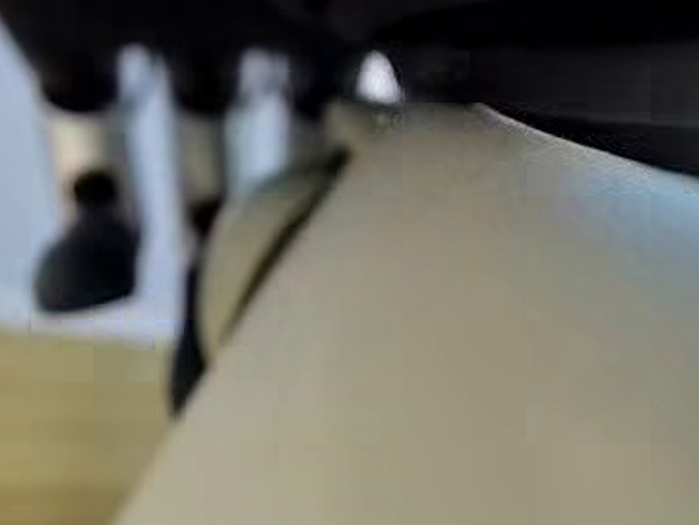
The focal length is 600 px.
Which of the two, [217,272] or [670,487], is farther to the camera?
[217,272]

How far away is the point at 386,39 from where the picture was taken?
2.97 inches

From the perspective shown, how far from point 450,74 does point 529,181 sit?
0.017 m

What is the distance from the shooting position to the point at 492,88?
0.240 feet

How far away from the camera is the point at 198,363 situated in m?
0.087

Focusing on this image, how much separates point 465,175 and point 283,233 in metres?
0.027

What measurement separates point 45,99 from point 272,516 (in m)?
0.071

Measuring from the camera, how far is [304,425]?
0.068m

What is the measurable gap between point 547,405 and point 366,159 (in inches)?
1.54

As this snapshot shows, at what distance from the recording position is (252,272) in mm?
83

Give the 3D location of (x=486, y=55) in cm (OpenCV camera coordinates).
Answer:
(1.5, -2.2, 7.0)

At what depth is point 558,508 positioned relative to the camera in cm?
5.3

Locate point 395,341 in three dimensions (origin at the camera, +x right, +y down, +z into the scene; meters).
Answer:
(0.005, 0.009, 0.065)

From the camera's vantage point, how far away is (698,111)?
2.70 inches

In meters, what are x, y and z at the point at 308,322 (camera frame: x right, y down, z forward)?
(-0.005, 0.007, 0.071)

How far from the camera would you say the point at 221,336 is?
0.265 feet

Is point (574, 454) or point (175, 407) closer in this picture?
point (574, 454)

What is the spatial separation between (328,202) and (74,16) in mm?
43

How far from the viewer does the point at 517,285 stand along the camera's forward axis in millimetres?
62

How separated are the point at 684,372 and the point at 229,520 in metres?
0.058

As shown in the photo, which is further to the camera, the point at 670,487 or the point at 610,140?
the point at 610,140
